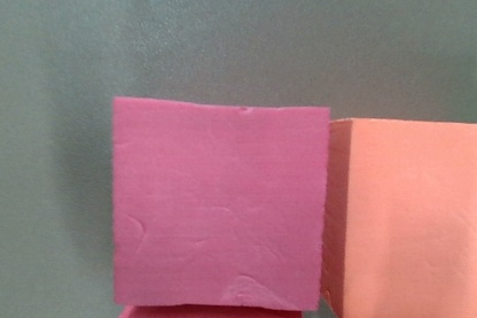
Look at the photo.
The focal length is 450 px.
grip width for the pink block seen at (220,185):
58 mm
